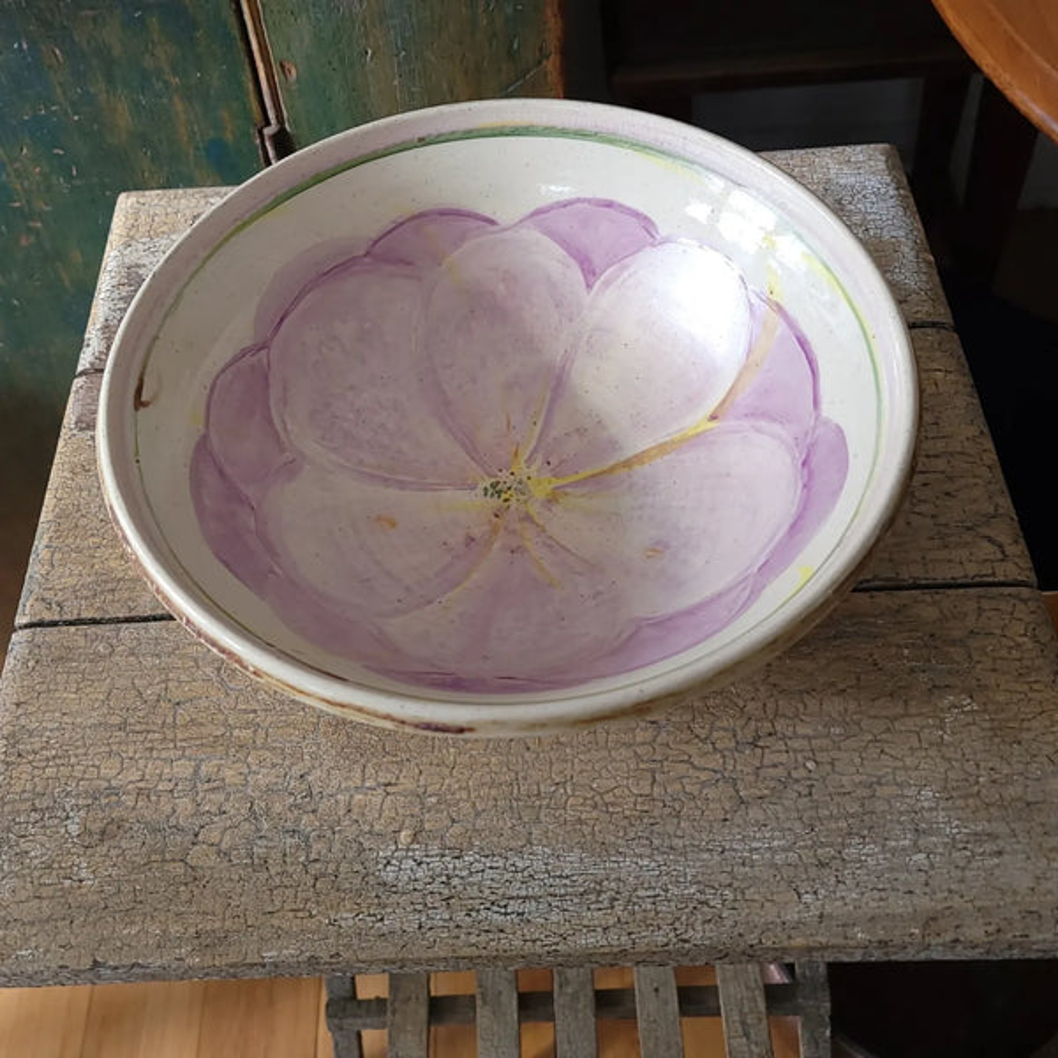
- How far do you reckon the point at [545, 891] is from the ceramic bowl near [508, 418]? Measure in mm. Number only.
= 218
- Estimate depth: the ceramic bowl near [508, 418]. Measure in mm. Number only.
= 863
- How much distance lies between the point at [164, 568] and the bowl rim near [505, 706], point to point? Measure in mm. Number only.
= 136
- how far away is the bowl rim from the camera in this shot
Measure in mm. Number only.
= 693
